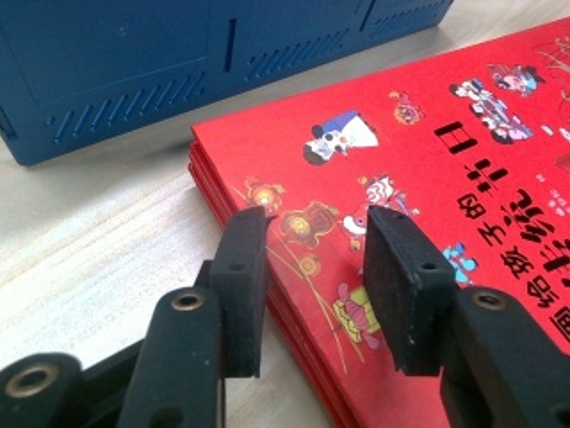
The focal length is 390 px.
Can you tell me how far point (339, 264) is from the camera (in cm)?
10.1

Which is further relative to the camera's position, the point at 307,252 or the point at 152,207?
the point at 152,207

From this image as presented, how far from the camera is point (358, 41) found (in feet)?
0.692

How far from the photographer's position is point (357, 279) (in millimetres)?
100

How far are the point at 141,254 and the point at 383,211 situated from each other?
0.280ft

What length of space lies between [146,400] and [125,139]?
0.423 ft

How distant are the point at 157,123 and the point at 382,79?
97mm

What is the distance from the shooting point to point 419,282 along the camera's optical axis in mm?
72

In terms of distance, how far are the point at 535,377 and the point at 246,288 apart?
0.151 feet

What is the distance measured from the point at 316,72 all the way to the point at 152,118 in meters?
0.091

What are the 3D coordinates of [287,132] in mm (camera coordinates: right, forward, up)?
(1, 127, 27)

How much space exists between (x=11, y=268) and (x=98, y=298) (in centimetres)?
3.0

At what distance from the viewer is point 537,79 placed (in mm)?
186

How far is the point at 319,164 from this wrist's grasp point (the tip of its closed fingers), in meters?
0.025

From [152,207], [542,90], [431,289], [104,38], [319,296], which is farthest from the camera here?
[542,90]

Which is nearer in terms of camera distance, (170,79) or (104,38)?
(104,38)

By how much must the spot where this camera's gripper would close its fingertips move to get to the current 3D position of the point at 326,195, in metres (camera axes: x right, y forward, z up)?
(0.004, 0.002, 0.013)

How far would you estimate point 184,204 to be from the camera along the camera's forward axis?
0.487 ft

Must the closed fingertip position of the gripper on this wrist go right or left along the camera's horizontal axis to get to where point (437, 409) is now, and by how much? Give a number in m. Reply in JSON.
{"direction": "right", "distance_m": 0.027}

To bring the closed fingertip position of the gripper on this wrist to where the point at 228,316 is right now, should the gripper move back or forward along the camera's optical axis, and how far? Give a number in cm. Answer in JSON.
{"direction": "back", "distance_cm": 4.1}

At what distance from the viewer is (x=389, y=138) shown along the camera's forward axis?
142mm

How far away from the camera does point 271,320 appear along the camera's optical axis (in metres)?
0.130

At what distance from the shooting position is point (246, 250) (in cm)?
7.9

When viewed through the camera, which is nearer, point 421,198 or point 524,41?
point 421,198

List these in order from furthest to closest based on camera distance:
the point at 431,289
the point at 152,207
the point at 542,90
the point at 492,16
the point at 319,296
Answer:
the point at 492,16 > the point at 542,90 > the point at 152,207 > the point at 319,296 > the point at 431,289

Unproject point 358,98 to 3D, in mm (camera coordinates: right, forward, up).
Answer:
(29, 151, 45)

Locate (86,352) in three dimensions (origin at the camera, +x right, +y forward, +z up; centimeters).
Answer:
(-6.0, 11.6, -4.2)
